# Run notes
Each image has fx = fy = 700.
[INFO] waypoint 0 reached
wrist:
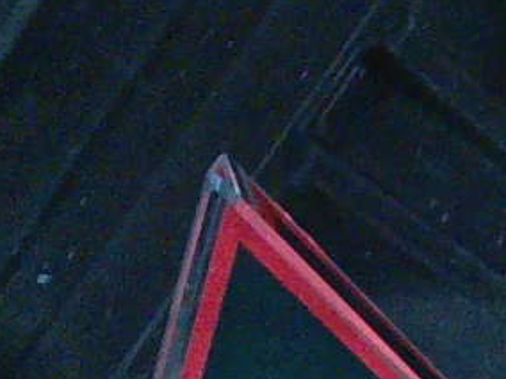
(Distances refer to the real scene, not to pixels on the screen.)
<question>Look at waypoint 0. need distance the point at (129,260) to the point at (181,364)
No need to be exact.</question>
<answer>5 cm</answer>
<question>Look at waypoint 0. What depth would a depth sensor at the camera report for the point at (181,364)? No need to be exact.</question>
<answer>9 cm</answer>
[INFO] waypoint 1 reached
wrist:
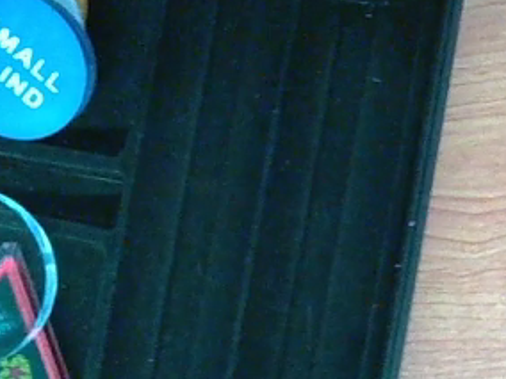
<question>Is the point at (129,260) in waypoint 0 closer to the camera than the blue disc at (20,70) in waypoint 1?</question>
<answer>Yes</answer>
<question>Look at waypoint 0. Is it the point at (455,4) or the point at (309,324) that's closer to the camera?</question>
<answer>The point at (309,324)</answer>
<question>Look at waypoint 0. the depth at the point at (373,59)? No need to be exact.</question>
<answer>12 cm</answer>
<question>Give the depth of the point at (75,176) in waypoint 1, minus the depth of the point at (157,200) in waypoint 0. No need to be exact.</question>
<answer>11 cm</answer>
